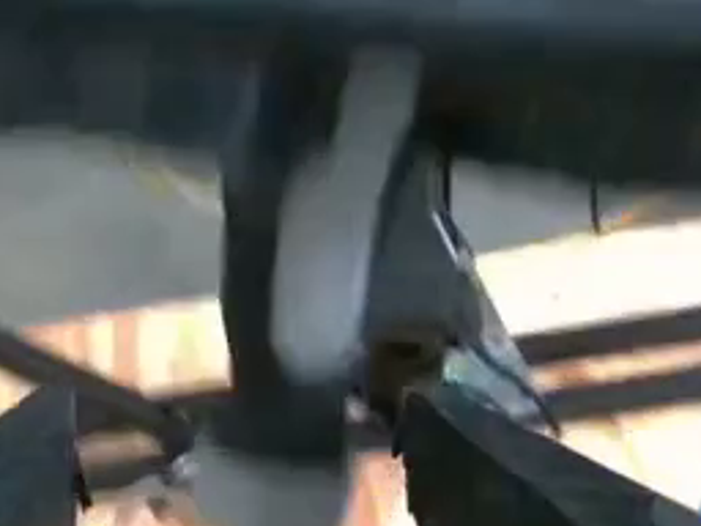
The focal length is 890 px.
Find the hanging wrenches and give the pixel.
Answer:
(313, 267)

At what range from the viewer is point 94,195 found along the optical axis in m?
2.18

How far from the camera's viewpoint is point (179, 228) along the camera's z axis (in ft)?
6.67

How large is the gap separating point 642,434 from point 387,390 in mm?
170

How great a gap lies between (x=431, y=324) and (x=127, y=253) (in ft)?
4.92

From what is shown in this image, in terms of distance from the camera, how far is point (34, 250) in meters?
2.00

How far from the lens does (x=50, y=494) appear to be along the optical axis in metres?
0.08

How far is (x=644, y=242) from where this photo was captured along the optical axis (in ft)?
2.59

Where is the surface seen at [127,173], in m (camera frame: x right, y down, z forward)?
(-0.579, -0.232, 2.244)

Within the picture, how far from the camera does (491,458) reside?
3.41 inches

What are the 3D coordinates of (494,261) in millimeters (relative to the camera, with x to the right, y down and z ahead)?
(114, -1, 780)

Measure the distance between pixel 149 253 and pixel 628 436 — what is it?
1472mm

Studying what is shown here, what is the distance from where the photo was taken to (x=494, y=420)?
98 millimetres

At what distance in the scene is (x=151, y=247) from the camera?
1.98 metres
